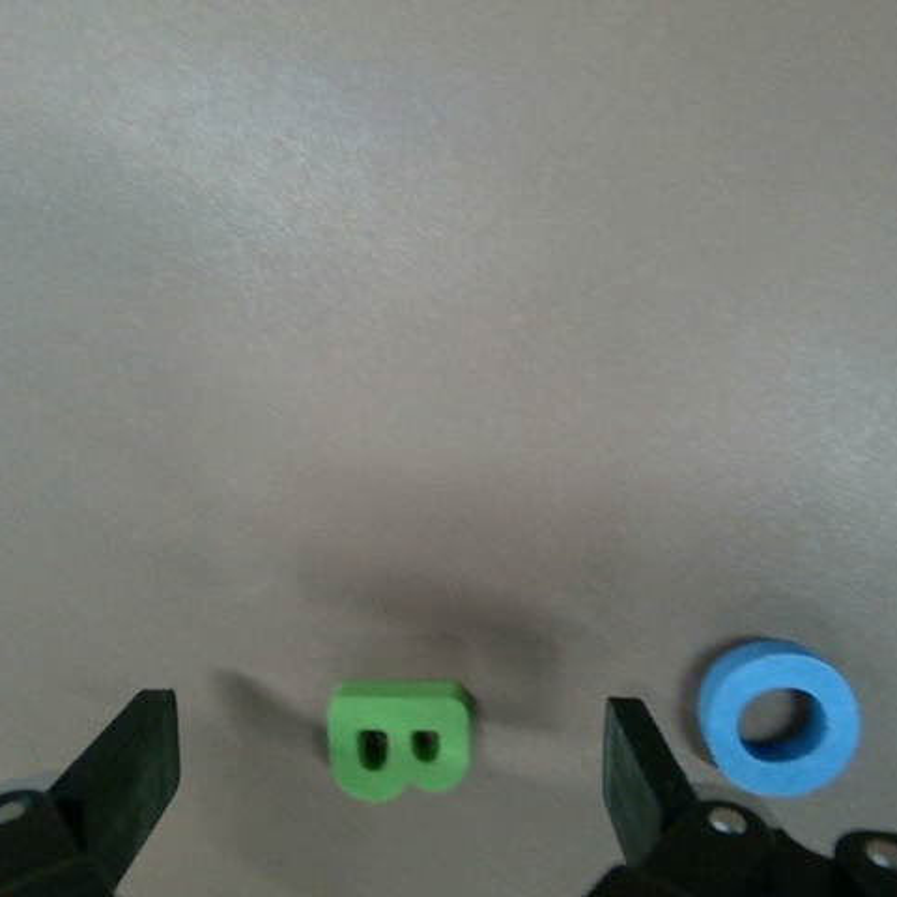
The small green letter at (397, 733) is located 0.6 cm from the end effector's fingertips.
